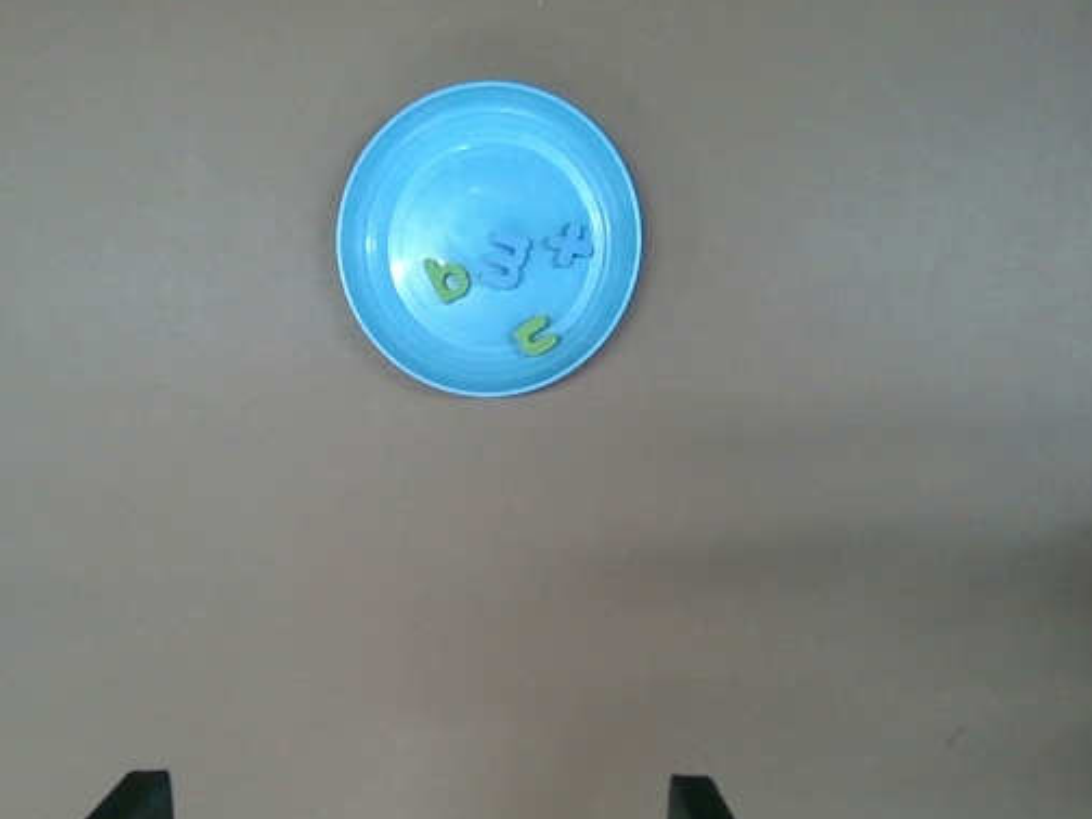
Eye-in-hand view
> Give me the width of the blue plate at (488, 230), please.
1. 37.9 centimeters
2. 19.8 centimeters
2.
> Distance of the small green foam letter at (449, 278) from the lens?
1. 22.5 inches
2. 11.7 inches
1.
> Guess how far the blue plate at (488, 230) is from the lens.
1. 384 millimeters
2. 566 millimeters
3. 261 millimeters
2.
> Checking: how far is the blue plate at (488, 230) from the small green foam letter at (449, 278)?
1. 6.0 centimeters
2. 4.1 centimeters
2.
